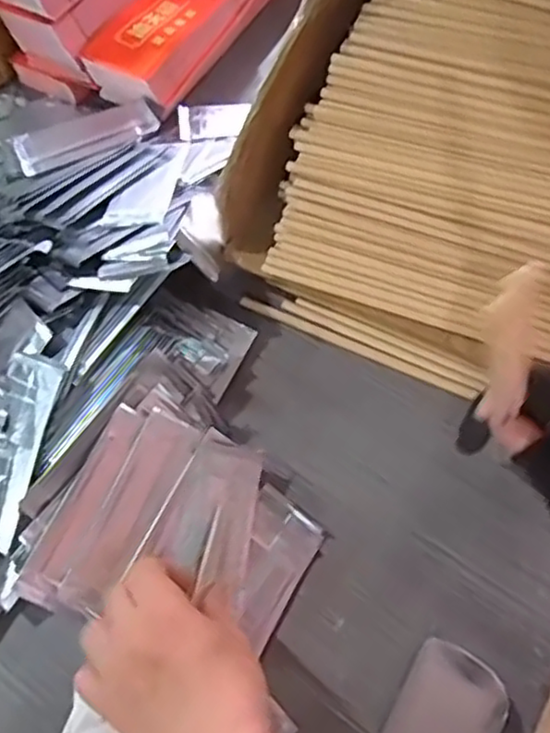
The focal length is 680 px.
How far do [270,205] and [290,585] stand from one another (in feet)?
0.90

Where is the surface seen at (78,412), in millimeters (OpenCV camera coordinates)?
(-132, 29, 455)

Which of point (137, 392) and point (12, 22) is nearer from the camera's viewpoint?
point (137, 392)

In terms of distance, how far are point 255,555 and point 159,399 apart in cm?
11.9

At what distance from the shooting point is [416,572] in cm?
46.7

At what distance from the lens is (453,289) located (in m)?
0.50

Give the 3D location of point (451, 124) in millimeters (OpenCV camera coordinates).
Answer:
(132, -181, 488)

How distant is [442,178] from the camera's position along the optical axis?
1.615ft

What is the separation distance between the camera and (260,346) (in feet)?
1.74

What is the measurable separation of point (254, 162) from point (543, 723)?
1.336ft

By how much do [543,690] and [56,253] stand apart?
0.43m

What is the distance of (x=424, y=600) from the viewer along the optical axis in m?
0.46

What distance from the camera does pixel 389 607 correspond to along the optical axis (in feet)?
1.50

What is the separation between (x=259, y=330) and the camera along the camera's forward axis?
53.8 centimetres

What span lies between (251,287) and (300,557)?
0.21 metres

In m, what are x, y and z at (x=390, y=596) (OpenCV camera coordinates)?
(0.074, 0.146, 0.461)

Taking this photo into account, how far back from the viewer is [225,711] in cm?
34.3

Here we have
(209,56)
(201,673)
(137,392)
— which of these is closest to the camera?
(201,673)

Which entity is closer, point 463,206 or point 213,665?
point 213,665

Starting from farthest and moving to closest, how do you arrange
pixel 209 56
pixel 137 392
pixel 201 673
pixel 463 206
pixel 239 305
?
1. pixel 209 56
2. pixel 239 305
3. pixel 463 206
4. pixel 137 392
5. pixel 201 673

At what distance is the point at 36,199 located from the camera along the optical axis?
50.7cm

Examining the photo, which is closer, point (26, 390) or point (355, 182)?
point (26, 390)

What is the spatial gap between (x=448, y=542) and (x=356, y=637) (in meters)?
0.09
